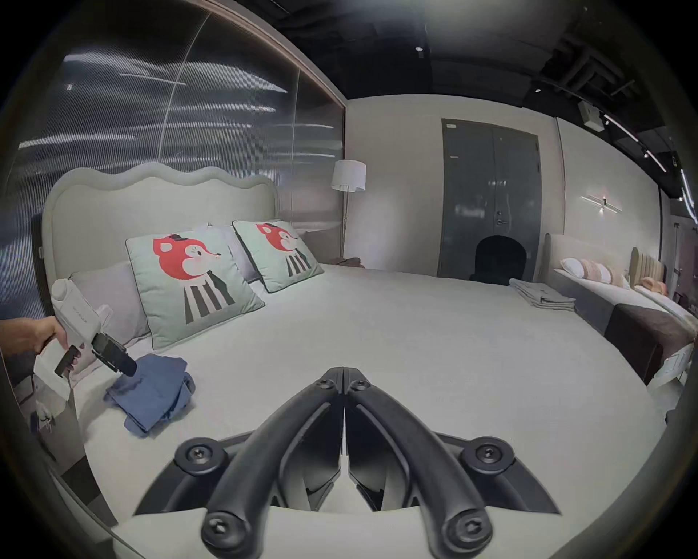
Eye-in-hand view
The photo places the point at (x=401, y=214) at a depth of 2.60 metres.
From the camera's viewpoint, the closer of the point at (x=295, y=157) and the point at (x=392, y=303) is the point at (x=392, y=303).
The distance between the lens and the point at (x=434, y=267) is 2.63 metres.
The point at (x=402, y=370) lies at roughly 0.41 metres from the camera.
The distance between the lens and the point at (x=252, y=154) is 1.22 metres.
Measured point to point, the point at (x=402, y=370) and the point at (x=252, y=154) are 1.59 metres apart.
